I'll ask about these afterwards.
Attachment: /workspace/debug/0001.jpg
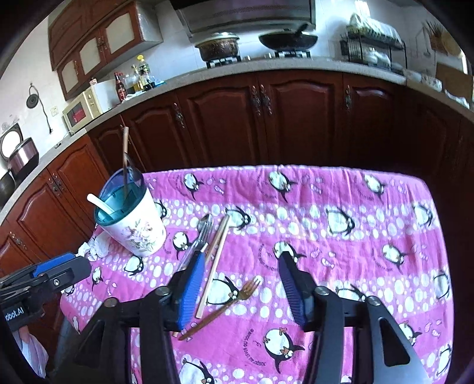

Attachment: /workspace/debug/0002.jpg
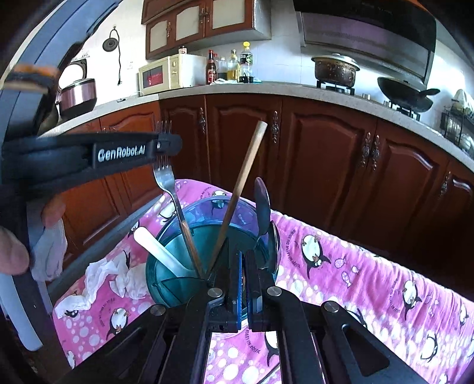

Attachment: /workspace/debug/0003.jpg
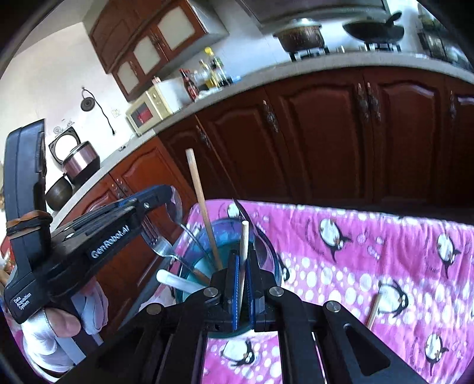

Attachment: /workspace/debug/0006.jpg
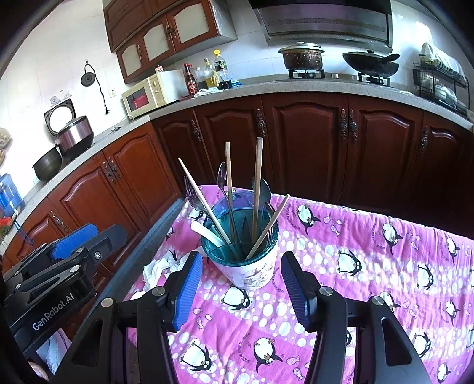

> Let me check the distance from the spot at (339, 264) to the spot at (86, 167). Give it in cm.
117.0 cm
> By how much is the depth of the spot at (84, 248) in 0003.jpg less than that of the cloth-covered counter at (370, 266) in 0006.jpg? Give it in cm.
21.1 cm
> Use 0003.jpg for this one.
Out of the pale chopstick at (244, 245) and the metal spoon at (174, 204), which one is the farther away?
the metal spoon
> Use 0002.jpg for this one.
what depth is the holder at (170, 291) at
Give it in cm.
15.5 cm
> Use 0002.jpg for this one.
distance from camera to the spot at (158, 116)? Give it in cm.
100.3 cm
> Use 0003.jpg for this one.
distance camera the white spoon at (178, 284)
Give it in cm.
18.3 cm
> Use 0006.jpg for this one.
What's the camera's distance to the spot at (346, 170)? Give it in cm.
80.1 cm
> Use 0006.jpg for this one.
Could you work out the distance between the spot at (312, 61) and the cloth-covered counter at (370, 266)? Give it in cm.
94.5 cm
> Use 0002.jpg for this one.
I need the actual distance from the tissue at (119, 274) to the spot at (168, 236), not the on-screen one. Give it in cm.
15.6 cm
